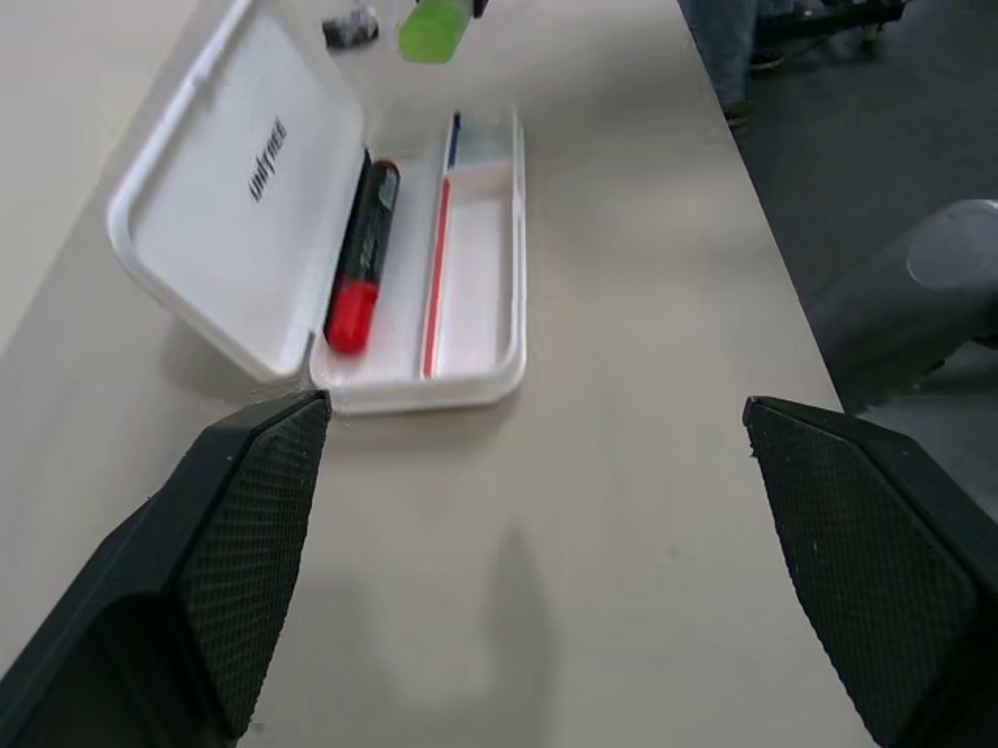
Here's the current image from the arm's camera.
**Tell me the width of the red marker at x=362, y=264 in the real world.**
The real-world width of the red marker at x=362, y=264 is close to 0.7 inches.

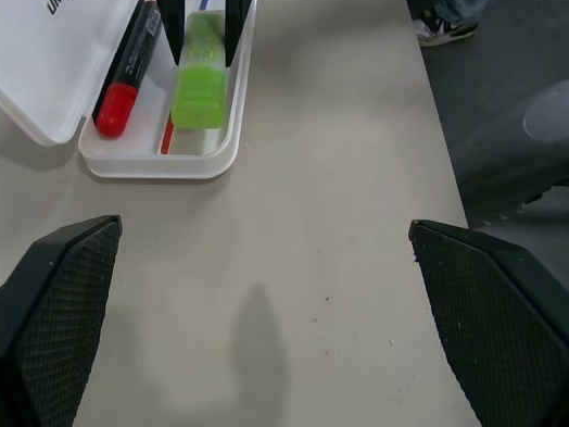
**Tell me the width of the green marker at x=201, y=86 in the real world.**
The real-world width of the green marker at x=201, y=86 is close to 0.9 inches.

